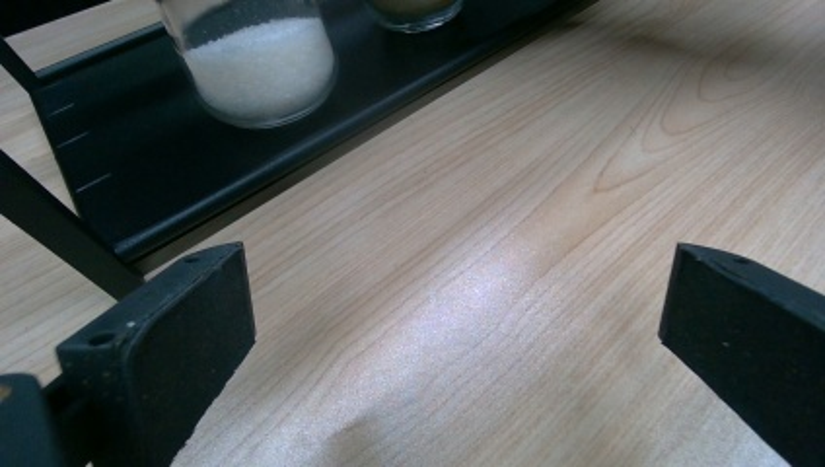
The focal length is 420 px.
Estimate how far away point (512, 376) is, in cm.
11.5
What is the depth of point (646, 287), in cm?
12.6
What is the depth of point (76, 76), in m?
0.251
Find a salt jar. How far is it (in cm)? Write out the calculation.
Location: (253, 45)
Edge pixels: (185, 64), (335, 64)
Apparent size = 335 - 185 = 150 px
True size: about 6.1 cm
Distance from the camera = focal length * true size / apparent size = 420 * 6.1 / 150 = 17.1 cm
